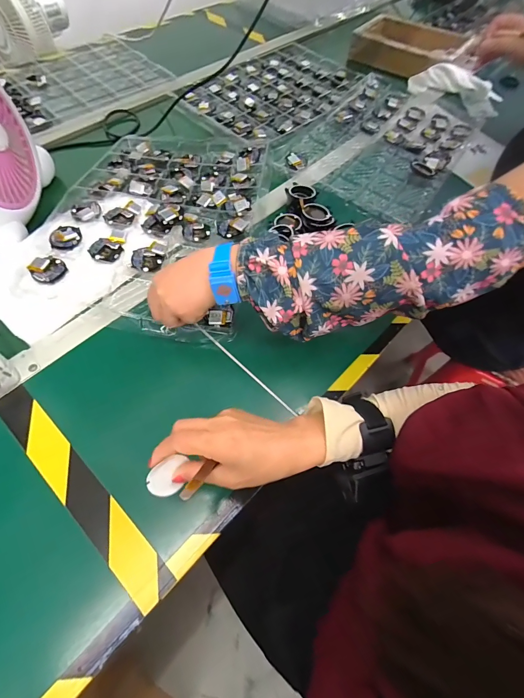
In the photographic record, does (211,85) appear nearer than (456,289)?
No

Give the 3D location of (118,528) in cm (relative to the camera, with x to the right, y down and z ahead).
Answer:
(-14.9, 18.6, 33.8)

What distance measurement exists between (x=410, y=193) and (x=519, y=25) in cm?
36.4

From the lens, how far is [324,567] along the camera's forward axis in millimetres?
441

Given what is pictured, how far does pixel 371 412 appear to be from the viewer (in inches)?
12.52

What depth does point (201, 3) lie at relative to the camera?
1.108 meters

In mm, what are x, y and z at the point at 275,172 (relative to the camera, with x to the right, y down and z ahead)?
(27, -337, 623)

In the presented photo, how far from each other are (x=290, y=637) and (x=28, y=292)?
579mm

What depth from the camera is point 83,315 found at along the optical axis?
442 mm

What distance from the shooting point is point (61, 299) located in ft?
1.428

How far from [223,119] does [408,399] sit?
0.713 m

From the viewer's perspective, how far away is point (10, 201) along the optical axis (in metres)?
0.479

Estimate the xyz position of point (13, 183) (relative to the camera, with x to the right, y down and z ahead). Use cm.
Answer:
(-37.0, -24.6, 48.6)

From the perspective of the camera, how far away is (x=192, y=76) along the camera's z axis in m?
0.765

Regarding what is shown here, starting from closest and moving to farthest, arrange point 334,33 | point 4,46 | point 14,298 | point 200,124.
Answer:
point 14,298
point 200,124
point 4,46
point 334,33

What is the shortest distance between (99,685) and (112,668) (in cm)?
6.7

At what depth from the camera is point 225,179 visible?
0.588 m

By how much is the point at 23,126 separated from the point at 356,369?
0.643 meters

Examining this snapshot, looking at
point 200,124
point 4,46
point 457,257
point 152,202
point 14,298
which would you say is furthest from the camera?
point 4,46

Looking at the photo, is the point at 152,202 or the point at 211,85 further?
the point at 211,85

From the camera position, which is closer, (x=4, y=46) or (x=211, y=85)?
(x=211, y=85)

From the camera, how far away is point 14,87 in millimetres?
716

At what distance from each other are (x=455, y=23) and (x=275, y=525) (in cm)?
147.6
